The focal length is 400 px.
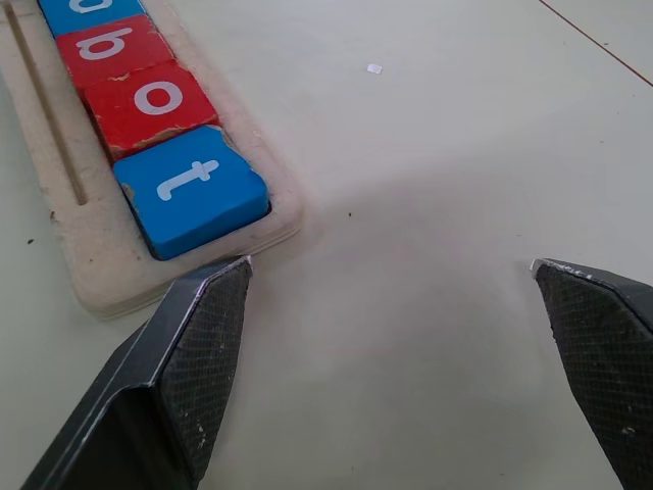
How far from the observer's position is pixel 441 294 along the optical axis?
0.11 metres

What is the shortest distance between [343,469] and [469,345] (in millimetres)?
42

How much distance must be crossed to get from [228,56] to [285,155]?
0.05 m

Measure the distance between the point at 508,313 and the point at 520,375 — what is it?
0.02 m

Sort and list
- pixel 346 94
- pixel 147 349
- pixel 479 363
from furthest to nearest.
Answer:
pixel 346 94 > pixel 479 363 > pixel 147 349

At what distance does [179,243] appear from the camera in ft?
0.32

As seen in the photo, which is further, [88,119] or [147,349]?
[88,119]

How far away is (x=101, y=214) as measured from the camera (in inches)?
4.04

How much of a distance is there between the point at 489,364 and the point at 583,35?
15.2 cm

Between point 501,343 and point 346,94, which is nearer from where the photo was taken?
point 501,343

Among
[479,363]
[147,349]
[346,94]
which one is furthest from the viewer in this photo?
[346,94]

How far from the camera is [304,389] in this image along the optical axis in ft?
0.30

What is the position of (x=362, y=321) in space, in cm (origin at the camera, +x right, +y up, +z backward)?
(1.1, -1.9, -10.2)

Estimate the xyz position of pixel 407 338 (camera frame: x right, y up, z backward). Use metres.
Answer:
(0.022, -0.023, -0.100)

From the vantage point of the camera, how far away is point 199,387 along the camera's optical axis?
6.9cm

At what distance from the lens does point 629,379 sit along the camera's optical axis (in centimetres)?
6.6

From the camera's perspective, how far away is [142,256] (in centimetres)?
9.8

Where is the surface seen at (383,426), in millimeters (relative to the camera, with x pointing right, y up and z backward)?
(14, -41, -90)

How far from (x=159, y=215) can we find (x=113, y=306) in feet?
0.08

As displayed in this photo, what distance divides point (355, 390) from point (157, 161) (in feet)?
0.25

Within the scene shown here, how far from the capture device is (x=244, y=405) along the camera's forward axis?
0.09 metres

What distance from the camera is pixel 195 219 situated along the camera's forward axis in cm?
9.8
